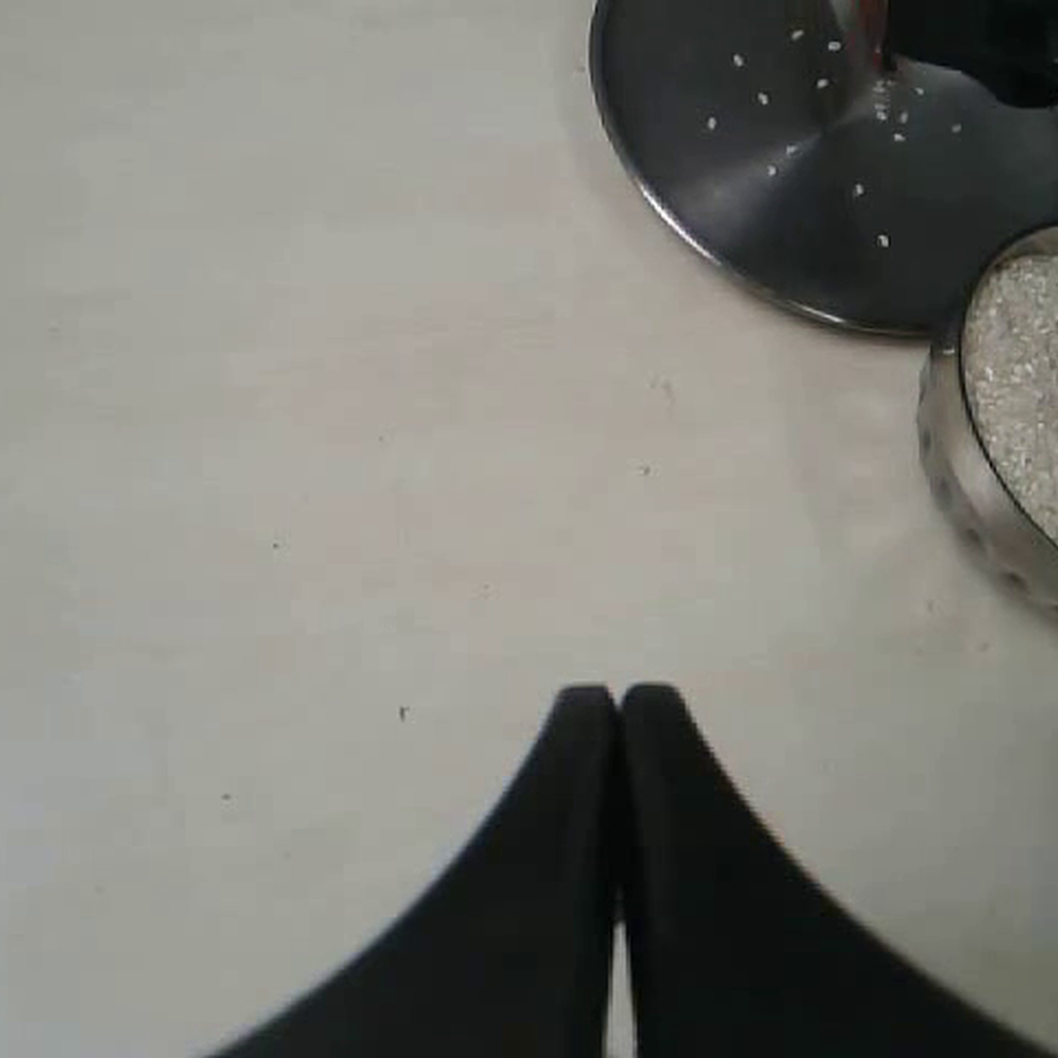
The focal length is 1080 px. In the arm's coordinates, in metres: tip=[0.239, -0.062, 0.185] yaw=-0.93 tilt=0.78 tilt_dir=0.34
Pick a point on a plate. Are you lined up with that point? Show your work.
Plate: at (829, 177)
Going straight down, the gripper lands at: (404, 850)
Error right in the picture ~ 0.147 m
Error up in the picture ~ 0.252 m
Picture right, in the arm's axes = (cos(yaw), sin(yaw)) = (cos(-0.93), sin(-0.93)) = (0.598, -0.802)
Picture up, in the arm's axes = (-sin(yaw), cos(yaw)) = (0.802, 0.598)
Move = error right * picture right + error up * picture up = 0.147 * (0.598, -0.802) + 0.252 * (0.802, 0.598) = (0.290, 0.033) m
New position = tip + move = (0.239, -0.062) + (0.290, 0.033) = (0.529, -0.029) m
Distance to move = sqrt(0.290**2 + 0.033**2) = 0.292 m
Lined up (within 0.02 m)? 0.292 >= 0.02, so no
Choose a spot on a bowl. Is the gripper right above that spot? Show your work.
Bowl: at (962, 486)
Going straight down, the gripper lands at: (404, 850)
Error right in the picture ~ 0.153 m
Error up in the picture ~ 0.104 m
Picture right, in the arm's axes = (cos(yaw), sin(yaw)) = (cos(-0.93), sin(-0.93)) = (0.598, -0.802)
Picture up, in the arm's axes = (-sin(yaw), cos(yaw)) = (0.802, 0.598)
Move = error right * picture right + error up * picture up = 0.153 * (0.598, -0.802) + 0.104 * (0.802, 0.598) = (0.175, -0.061) m
New position = tip + move = (0.239, -0.062) + (0.175, -0.061) = (0.414, -0.123) m
Distance to move = sqrt(0.175**2 + (-0.061)**2) = 0.185 m
Lined up (within 0.02 m)? 0.185 >= 0.02, so no
